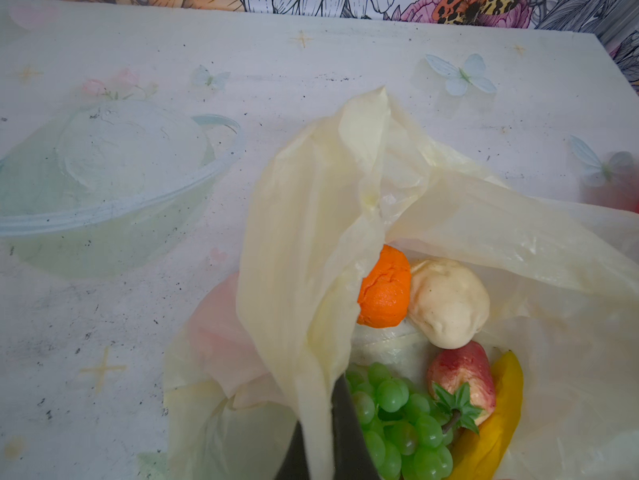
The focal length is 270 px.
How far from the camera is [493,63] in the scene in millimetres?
425

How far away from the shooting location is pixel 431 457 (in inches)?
7.19

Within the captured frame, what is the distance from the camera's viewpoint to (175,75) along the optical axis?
335mm

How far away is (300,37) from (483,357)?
0.44 meters

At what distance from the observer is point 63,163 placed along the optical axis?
27.9 centimetres

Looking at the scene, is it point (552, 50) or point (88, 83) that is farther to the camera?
point (552, 50)

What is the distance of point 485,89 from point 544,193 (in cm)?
17.6

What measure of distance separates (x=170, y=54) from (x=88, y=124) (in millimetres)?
131

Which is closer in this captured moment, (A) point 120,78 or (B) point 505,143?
(A) point 120,78

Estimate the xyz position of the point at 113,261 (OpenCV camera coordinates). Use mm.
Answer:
(-187, 18, 253)

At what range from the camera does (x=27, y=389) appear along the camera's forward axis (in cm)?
21.5

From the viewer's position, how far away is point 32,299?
23.5 cm

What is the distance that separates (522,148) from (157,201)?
46.6 centimetres

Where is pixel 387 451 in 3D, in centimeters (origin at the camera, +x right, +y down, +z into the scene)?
(4.5, 12.9, 18.0)

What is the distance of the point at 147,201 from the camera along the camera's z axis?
276 mm

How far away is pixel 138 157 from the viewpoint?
29.1cm

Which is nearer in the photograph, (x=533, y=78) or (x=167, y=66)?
(x=167, y=66)

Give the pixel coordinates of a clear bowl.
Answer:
[91, 187]
